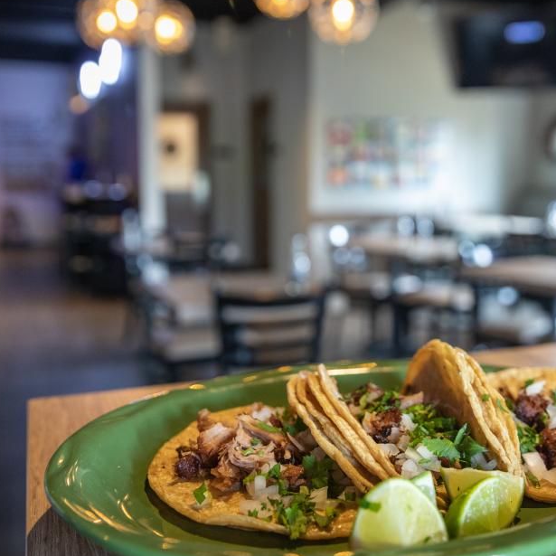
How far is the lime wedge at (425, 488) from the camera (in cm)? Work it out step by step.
Opposite edges: (409, 478), (436, 505)
True size ≈ 3.4 cm
Apparent size = √((436 − 409)² + (505 − 478)²) = 38 px
Focal length ≈ 710 px
Distance = focal length × true size / apparent size = 710 × 3.4 / 38 = 63.5 cm
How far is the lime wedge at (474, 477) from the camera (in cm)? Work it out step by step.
Opposite edges: (443, 484), (523, 478)
True size ≈ 7.5 cm
Apparent size = √((523 − 443)² + (484 − 478)²) = 80 px
Distance = focal length × true size / apparent size = 710 × 7.5 / 80 = 66.6 cm
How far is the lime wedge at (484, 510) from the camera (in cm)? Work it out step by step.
Opposite edges: (450, 506), (521, 506)
True size ≈ 6.3 cm
Apparent size = 521 − 450 = 71 px
Distance = focal length × true size / apparent size = 710 × 6.3 / 71 = 63.0 cm
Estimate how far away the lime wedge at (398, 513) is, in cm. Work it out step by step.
Opposite edges: (350, 534), (447, 533)
True size ≈ 7.9 cm
Apparent size = √((447 − 350)² + (534 − 533)²) = 97 px
Distance = focal length × true size / apparent size = 710 × 7.9 / 97 = 57.8 cm
